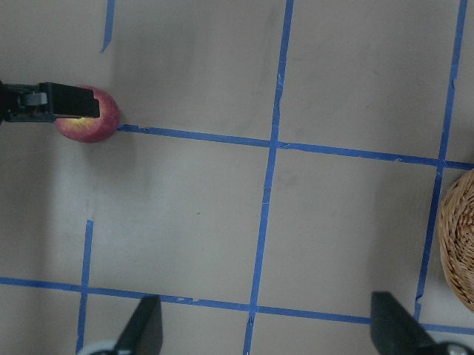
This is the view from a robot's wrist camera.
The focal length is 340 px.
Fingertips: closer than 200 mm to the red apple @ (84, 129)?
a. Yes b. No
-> b
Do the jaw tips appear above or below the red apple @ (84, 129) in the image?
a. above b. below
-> b
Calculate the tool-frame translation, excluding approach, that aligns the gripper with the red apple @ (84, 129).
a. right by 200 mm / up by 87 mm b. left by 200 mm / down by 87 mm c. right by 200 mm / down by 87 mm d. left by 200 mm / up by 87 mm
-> d
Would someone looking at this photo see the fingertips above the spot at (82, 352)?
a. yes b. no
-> a
